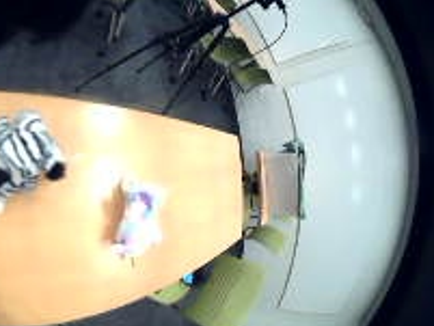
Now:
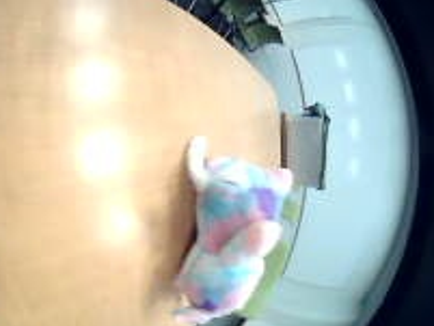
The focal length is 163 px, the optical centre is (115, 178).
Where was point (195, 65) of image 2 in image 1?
[124, 151]
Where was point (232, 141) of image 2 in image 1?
[150, 183]
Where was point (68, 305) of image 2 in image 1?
[61, 237]
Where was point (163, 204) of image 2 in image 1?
[101, 206]
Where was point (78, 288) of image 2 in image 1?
[66, 230]
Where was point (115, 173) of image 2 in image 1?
[82, 193]
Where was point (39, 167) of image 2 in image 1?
[61, 189]
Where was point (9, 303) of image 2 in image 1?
[42, 231]
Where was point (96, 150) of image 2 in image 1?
[77, 186]
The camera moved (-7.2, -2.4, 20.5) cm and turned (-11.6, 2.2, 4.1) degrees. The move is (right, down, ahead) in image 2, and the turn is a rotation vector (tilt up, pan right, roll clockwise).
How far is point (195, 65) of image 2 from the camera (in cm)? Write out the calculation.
Same point in image 1: (124, 151)
Lens distortion: too large to triangulate
Depth: about 11.8 cm
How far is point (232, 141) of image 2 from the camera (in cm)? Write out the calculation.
Same point in image 1: (150, 183)
Lens distortion: too large to triangulate
Depth: about 16.3 cm
